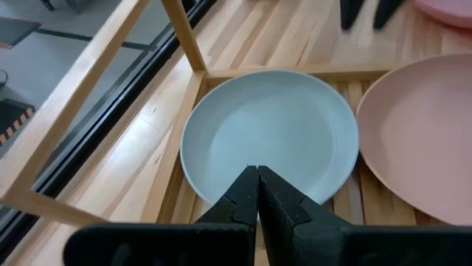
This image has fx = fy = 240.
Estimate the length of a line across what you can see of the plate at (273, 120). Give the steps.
Actual size: about 19.6 cm
Opposite edges: (182, 137), (357, 136)
Size in the image = sqrt((357 - 182)^2 + (137 - 136)^2) = 175 px
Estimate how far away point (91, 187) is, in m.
0.315
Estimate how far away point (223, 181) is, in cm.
26.6
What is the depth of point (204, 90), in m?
0.355
